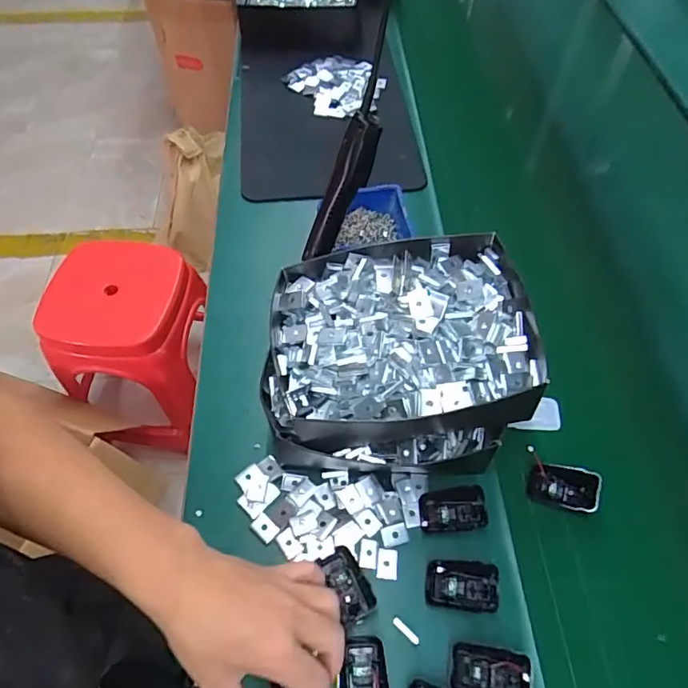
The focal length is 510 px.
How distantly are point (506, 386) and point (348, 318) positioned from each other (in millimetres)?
165

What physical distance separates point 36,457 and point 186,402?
0.826 m

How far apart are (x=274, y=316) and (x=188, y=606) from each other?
0.295 meters

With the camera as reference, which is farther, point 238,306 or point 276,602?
point 238,306

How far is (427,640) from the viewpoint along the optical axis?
1.563 feet

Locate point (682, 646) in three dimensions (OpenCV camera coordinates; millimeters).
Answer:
(325, 290, 485)

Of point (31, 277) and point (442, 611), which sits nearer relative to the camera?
point (442, 611)

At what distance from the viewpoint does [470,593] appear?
0.493m

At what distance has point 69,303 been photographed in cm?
105.8

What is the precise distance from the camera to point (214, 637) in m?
0.317

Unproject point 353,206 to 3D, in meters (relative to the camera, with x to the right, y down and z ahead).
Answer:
(0.014, -0.207, 0.764)

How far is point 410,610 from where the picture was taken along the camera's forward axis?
493 mm

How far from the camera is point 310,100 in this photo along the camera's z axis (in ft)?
3.198

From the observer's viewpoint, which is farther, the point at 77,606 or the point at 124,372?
the point at 124,372

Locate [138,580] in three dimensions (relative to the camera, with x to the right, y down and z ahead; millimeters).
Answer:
(-130, 149, 319)

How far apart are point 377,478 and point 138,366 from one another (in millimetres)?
676

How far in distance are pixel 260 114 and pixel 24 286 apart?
115.3 centimetres

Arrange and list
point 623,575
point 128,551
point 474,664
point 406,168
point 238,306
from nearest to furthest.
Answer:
point 128,551 < point 474,664 < point 623,575 < point 238,306 < point 406,168

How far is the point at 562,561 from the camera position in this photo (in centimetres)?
53.6

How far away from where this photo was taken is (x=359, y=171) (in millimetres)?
621

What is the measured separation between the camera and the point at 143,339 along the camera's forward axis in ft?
3.359

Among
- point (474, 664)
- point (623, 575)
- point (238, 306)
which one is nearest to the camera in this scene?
point (474, 664)

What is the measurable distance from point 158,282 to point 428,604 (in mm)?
854
